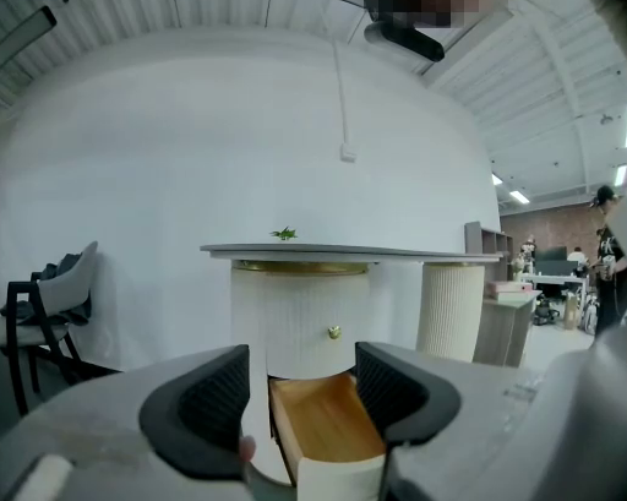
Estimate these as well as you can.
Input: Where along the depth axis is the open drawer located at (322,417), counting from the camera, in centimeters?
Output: The depth is 38.7 centimeters.
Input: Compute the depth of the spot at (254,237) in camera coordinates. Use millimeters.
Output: It's roughly 810 millimeters from the lens.
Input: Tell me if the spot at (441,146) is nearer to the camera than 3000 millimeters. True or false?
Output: True
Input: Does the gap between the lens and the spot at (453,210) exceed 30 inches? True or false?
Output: True
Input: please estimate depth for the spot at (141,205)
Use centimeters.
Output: The depth is 65.1 centimeters.
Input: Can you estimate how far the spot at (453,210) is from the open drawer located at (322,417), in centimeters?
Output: Roughly 156.7 centimeters in a straight line.
